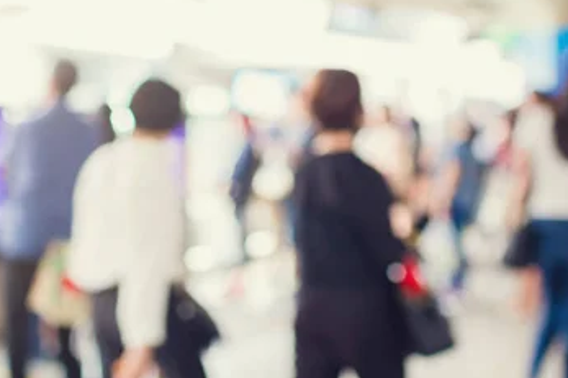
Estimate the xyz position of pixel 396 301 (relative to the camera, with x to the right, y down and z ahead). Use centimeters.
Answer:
(34, 34, 281)

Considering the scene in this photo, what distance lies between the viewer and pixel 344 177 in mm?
2674

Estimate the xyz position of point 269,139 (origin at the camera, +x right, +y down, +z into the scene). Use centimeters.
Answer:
(-14, -48, 901)

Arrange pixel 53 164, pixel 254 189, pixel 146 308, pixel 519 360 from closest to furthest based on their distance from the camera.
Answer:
pixel 146 308
pixel 53 164
pixel 519 360
pixel 254 189

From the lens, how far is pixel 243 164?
6864 mm

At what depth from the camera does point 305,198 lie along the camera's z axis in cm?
271

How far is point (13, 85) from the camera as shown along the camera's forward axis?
9194 millimetres

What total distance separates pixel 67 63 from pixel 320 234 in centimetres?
194

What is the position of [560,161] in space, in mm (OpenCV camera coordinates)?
(1214, -122, 4051)

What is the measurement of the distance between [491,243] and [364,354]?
7841mm

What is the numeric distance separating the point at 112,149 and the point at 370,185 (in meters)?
0.78

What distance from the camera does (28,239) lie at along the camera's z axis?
4.21m

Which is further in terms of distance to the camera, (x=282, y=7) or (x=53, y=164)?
(x=282, y=7)

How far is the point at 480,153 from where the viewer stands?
7.94 metres

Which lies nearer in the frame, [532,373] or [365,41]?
[532,373]

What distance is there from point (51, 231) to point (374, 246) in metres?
2.05

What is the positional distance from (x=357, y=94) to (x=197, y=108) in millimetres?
5792

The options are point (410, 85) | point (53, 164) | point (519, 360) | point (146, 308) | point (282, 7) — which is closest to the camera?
point (146, 308)

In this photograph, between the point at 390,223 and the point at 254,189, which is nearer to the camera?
the point at 390,223

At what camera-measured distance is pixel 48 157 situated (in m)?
4.18

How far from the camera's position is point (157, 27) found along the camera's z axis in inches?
345

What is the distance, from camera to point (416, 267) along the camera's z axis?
9.49 feet

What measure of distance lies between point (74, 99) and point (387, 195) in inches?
284
